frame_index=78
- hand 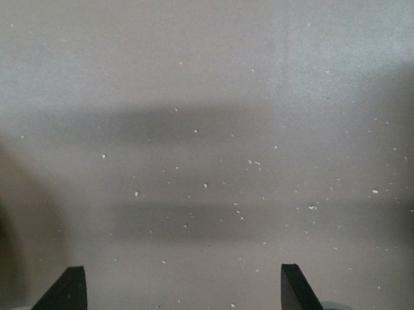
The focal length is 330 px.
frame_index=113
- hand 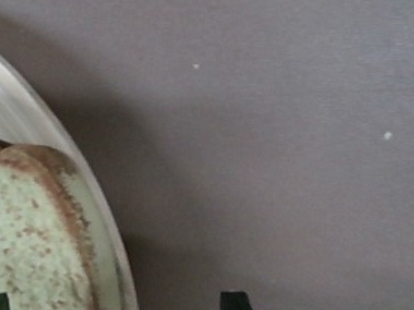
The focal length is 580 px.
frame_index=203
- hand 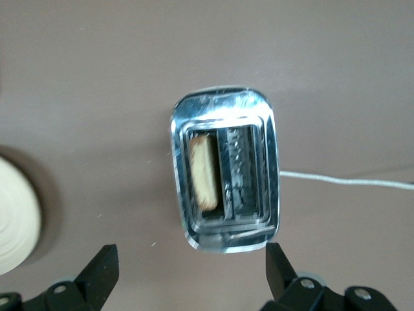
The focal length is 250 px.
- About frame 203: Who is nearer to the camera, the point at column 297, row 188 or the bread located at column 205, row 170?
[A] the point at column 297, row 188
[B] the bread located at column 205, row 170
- B
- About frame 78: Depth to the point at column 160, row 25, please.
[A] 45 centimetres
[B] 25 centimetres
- B
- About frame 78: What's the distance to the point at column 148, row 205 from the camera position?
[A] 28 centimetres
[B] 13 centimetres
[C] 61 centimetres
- A
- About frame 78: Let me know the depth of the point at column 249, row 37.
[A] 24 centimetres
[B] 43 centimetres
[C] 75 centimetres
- A
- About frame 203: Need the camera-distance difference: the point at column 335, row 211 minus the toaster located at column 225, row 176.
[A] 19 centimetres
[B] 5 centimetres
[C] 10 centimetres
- A
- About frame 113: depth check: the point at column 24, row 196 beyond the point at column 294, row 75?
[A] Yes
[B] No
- B
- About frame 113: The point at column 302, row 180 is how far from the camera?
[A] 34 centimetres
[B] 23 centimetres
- B
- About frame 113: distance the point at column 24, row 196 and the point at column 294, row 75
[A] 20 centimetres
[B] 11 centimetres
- B
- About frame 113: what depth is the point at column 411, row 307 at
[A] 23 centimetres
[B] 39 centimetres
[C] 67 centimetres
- A
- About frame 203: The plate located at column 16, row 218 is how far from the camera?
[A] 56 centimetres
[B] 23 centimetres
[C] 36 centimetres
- A
